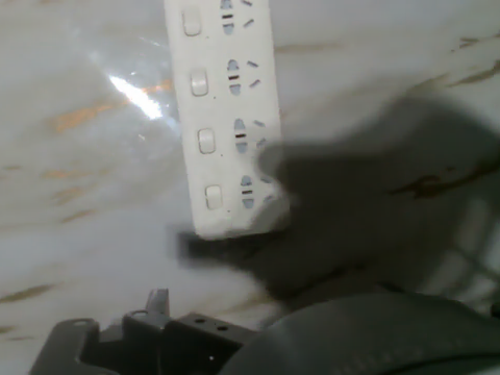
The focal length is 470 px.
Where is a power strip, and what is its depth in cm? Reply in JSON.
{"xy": [219, 29], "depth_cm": 33.3}
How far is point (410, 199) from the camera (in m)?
0.38
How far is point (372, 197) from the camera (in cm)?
37.6
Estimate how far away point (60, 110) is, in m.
0.37
